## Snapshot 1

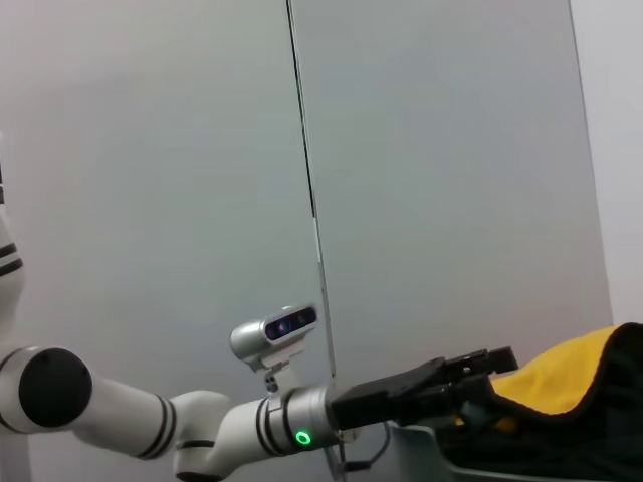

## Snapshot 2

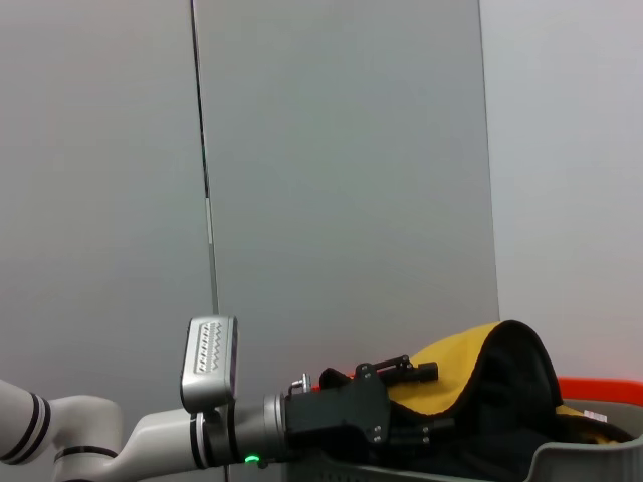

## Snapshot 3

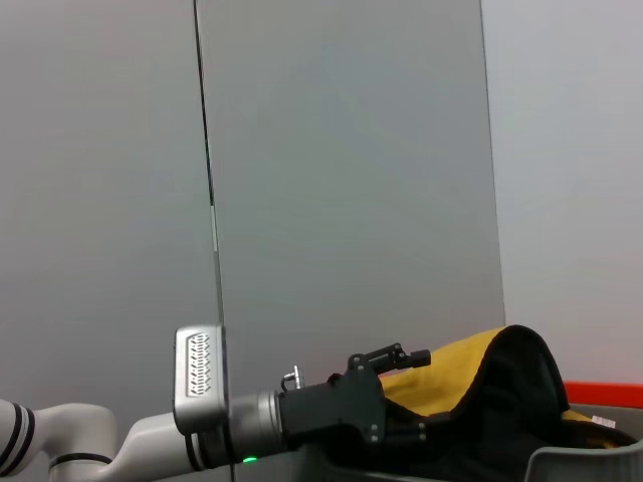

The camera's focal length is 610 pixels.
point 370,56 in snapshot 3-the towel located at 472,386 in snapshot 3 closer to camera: the towel located at 472,386 in snapshot 3
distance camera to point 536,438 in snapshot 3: 51.0 cm
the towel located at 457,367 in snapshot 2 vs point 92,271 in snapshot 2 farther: point 92,271 in snapshot 2
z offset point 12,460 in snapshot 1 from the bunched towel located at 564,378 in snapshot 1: 21.0 cm
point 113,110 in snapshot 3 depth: 75.9 cm
